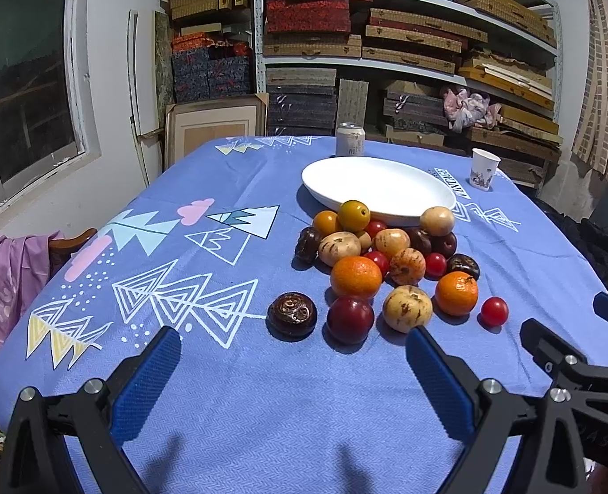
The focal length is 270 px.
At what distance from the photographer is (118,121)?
1.117m

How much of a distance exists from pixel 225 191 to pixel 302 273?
252mm

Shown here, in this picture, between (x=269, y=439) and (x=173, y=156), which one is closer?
(x=269, y=439)

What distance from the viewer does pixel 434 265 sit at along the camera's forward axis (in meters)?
0.283

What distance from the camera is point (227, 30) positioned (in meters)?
1.526

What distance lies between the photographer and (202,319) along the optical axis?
0.236m

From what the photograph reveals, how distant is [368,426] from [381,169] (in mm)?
477

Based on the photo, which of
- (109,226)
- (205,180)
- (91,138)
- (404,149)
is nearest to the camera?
(109,226)

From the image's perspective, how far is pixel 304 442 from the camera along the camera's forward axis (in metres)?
0.148

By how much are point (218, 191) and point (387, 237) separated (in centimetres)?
31.6

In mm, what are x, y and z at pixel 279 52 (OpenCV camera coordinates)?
(-121, -1078, 1231)

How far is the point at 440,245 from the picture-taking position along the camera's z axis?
30.3 cm

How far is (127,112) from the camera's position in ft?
3.819

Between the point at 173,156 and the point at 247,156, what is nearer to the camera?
the point at 247,156

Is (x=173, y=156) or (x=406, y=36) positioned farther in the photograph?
(x=173, y=156)

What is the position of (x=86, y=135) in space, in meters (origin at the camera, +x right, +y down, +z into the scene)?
(-1.106, -0.587, 0.980)

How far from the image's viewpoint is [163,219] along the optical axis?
0.381 meters

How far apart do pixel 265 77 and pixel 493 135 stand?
1.346 metres

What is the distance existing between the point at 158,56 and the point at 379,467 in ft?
6.461

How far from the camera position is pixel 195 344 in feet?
0.694

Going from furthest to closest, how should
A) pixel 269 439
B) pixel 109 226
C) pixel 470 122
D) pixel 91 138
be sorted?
pixel 470 122 → pixel 91 138 → pixel 109 226 → pixel 269 439

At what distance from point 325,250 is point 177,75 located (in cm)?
180.5

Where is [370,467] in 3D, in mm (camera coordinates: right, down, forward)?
(45, 143, 130)
